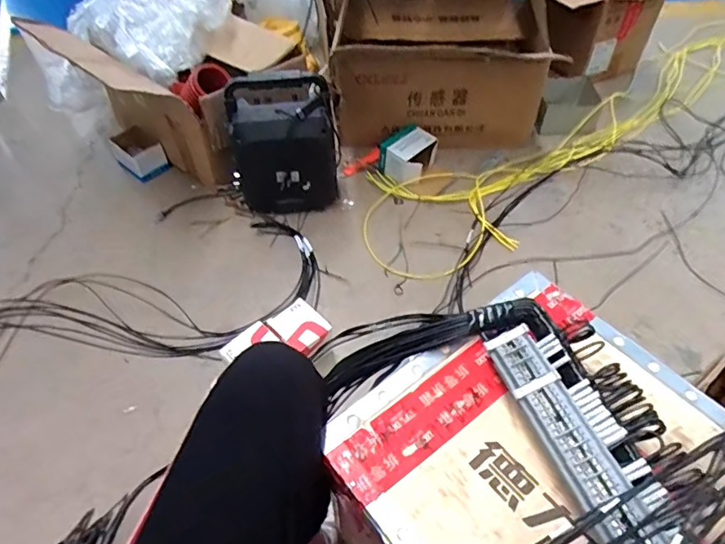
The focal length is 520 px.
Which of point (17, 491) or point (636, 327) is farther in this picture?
point (636, 327)

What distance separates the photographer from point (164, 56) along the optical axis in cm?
125.4

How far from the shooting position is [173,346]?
1.018 m

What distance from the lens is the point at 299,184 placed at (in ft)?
3.961

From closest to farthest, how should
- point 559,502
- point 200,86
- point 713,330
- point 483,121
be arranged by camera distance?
point 559,502 < point 713,330 < point 200,86 < point 483,121

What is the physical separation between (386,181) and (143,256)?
63.1 centimetres

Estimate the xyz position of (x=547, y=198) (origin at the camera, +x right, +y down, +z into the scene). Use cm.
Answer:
(47.5, -18.9, 134.3)

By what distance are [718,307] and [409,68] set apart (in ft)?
2.840

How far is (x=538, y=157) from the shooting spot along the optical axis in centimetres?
142.2

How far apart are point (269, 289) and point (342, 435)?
0.663 meters

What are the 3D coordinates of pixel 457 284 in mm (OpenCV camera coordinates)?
(207, 27, 1140)

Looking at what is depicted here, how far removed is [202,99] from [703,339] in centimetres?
117.0

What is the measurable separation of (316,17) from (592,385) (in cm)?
156.7

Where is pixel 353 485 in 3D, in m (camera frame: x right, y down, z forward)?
(-0.008, 0.193, 0.470)

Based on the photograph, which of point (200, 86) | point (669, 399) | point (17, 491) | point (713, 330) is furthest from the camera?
point (200, 86)

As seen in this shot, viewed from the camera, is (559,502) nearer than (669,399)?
Yes

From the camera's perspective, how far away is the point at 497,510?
0.456 meters

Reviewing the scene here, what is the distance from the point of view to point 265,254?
3.896 ft

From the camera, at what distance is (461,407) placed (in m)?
0.518

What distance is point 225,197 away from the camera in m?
1.288

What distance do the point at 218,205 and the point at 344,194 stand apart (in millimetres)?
317

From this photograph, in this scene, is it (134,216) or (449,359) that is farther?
(134,216)

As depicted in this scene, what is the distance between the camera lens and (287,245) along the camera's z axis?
1.195m
